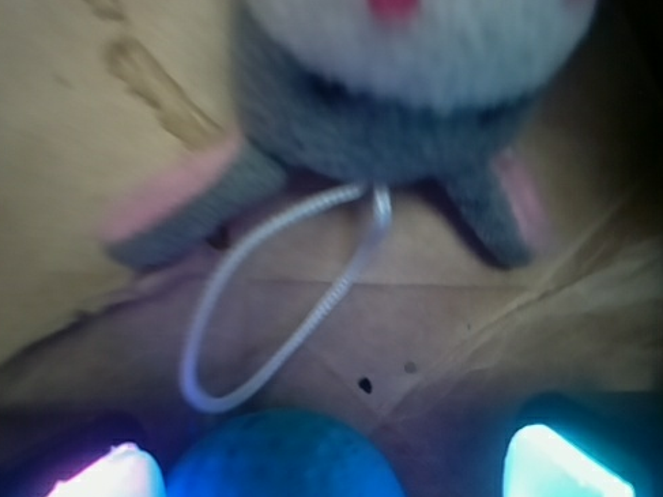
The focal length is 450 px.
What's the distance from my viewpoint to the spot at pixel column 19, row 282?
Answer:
2.7 in
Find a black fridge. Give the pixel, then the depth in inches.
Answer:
not found
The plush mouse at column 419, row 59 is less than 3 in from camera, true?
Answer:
yes
